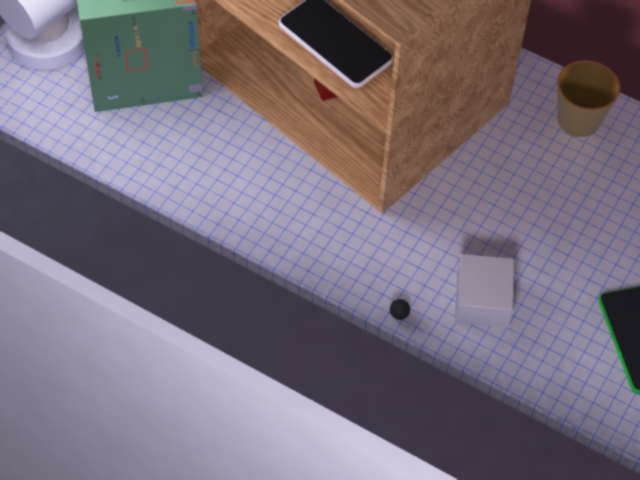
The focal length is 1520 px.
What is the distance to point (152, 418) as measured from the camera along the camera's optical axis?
190.7 cm

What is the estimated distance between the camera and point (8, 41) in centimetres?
224.8

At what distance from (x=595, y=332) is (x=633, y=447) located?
17.1 cm

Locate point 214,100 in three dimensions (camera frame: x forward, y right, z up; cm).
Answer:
(223.9, -15.5, 20.5)

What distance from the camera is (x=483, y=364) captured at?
6.610 ft

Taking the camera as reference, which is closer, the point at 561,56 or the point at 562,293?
the point at 562,293

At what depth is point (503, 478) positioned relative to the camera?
291.5 cm

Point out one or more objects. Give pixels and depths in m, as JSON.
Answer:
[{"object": "cup", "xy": [585, 97], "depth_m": 2.239}]

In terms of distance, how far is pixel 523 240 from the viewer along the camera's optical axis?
212.1 cm

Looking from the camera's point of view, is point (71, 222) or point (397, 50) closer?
point (397, 50)

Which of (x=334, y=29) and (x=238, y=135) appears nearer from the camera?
(x=334, y=29)

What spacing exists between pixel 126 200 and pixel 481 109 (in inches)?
20.58

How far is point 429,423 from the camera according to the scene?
2.974 metres

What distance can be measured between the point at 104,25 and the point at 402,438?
120.5cm

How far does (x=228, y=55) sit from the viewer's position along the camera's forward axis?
7.468 ft

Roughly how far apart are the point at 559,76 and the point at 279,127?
1.341ft

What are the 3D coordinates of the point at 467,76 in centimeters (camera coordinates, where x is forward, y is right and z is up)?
(205.6, 19.9, 22.1)

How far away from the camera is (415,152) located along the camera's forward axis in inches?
82.19
